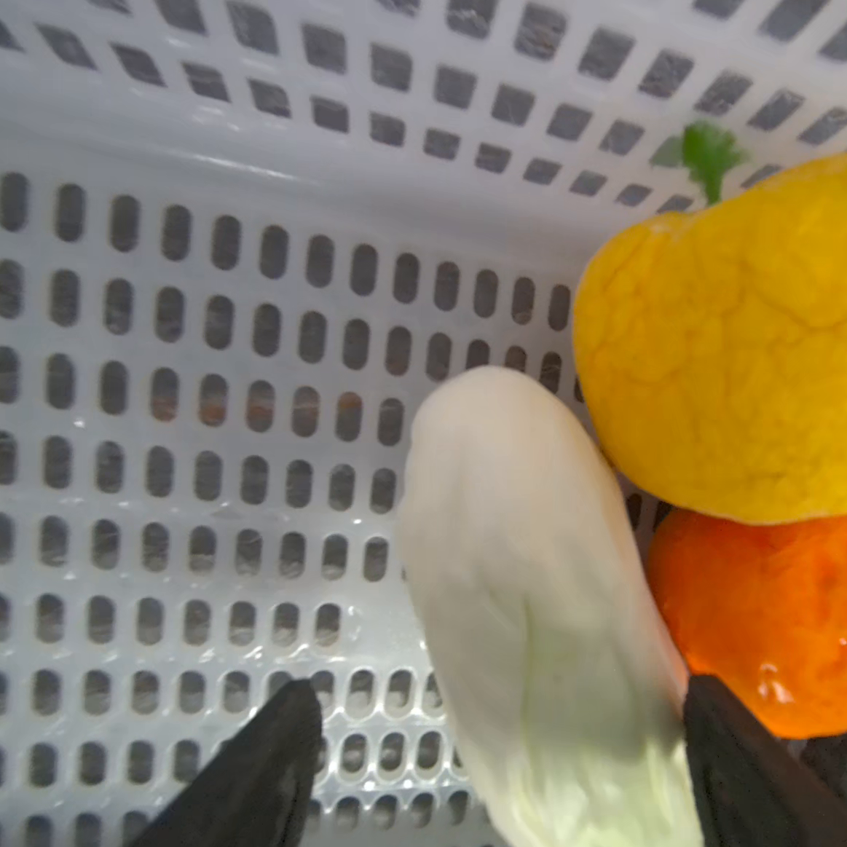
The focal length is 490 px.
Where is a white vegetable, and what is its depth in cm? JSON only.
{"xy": [558, 666], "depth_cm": 8.4}
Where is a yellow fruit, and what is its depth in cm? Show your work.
Location: (767, 314)
Edge pixels: (725, 202), (829, 515)
Apparent size = √((829 − 725)² + (515 − 202)²) = 330 px
Actual size ≈ 4.6 cm
Depth = focal length × actual size / apparent size = 490 × 4.6 / 330 = 6.8 cm
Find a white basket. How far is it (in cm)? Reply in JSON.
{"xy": [369, 171], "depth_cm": 10.6}
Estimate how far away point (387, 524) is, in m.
0.119
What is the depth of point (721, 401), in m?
0.070
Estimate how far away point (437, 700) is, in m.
0.128
